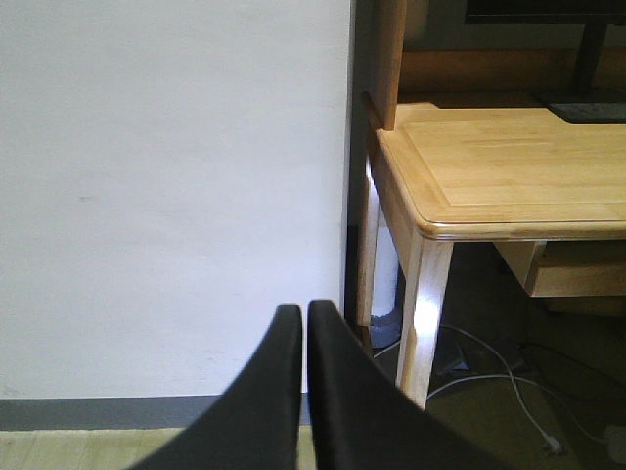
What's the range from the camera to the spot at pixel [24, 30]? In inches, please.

27.6

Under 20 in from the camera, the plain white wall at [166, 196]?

no

